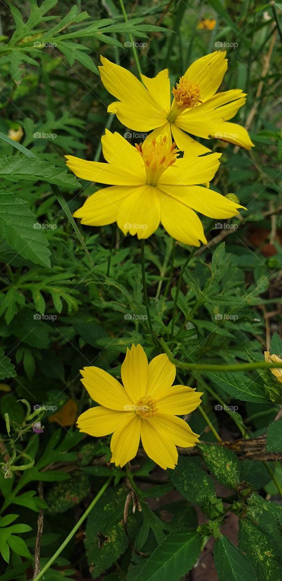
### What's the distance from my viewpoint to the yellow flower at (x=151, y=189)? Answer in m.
around 0.235 m

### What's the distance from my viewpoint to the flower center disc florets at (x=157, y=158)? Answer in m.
around 0.231 m

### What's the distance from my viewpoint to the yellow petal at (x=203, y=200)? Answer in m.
around 0.229 m

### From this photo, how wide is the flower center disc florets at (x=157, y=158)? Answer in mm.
around 13 mm

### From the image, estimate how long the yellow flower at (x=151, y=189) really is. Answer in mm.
around 61 mm

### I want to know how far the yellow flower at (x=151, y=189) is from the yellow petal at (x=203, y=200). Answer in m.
around 0.019 m

